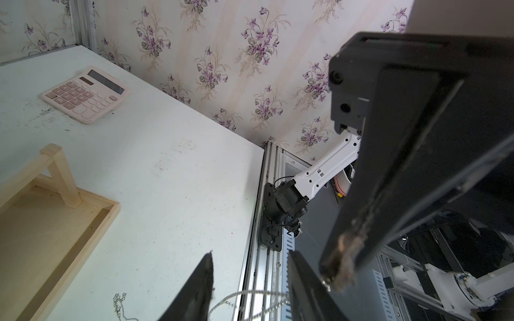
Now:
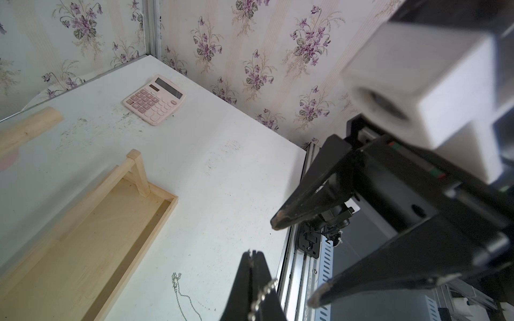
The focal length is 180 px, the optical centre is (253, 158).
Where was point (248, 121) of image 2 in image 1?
[204, 120]
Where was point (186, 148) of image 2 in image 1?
[130, 149]
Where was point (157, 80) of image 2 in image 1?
[91, 73]
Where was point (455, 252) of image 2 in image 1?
moved
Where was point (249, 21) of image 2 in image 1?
[198, 16]
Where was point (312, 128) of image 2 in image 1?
[268, 126]
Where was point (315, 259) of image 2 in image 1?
[278, 252]
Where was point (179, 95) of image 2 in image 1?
[120, 91]
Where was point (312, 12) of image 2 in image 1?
[261, 13]
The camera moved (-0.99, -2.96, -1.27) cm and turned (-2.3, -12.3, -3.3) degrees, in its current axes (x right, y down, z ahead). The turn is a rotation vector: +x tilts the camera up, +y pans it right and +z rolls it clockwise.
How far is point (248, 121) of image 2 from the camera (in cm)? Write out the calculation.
In image 1: (204, 120)
Lens distortion: small
Corrected for the turn = (204, 120) rotated by (2.3, 12.3, 3.3) degrees = (246, 112)
Disparity in y = 112 − 121 = -9 px, too small to triangulate
Depth by eye ≈ 68.6 cm
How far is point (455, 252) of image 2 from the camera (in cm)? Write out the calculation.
In image 1: it moved, so can't triangulate
Depth by eye ≈ 7.8 cm
